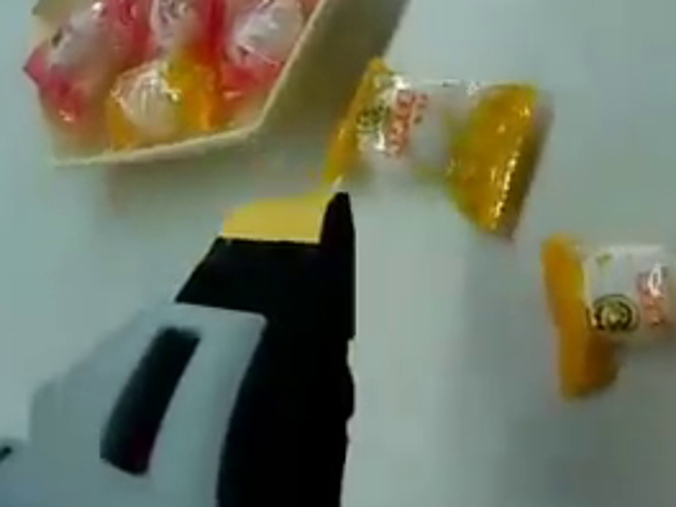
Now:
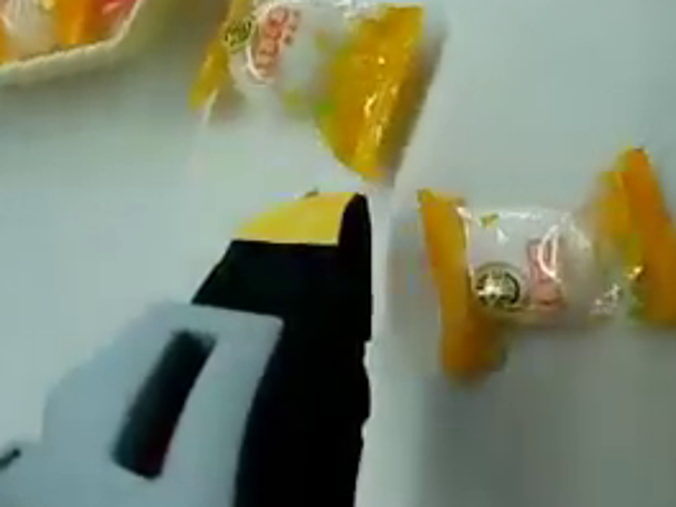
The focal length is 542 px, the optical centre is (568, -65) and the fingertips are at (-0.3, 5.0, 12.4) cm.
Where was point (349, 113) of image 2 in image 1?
[476, 182]
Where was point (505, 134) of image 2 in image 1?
[611, 187]
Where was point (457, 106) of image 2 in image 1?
[567, 166]
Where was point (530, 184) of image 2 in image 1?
[639, 227]
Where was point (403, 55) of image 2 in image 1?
[521, 128]
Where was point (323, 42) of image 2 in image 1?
[450, 120]
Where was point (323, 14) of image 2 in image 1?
[448, 94]
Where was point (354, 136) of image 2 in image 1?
[481, 200]
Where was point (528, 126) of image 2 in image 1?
[631, 179]
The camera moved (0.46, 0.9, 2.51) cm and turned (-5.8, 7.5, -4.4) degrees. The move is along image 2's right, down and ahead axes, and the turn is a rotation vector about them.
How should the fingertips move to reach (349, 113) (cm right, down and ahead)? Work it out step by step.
In image 1: (476, 182)
Lens distortion: too large to triangulate
Depth ≈ 13.4 cm
Right of the camera ≈ -6.0 cm
Down from the camera ≈ 4.9 cm
Offset = (right, down, depth) − fingertips = (-6.0, 4.9, 13.4) − (-0.3, 5.0, 12.4) = (-5.7, -0.1, 1.0) cm
Between the fingers? no
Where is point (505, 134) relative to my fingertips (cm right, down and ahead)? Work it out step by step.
In image 1: (611, 187)
Lens distortion: too large to triangulate
Depth ≈ 15.1 cm
Right of the camera ≈ -1.8 cm
Down from the camera ≈ 5.8 cm
Offset = (right, down, depth) − fingertips = (-1.8, 5.8, 15.1) − (-0.3, 5.0, 12.4) = (-1.5, 0.8, 2.7) cm
Between the fingers? no
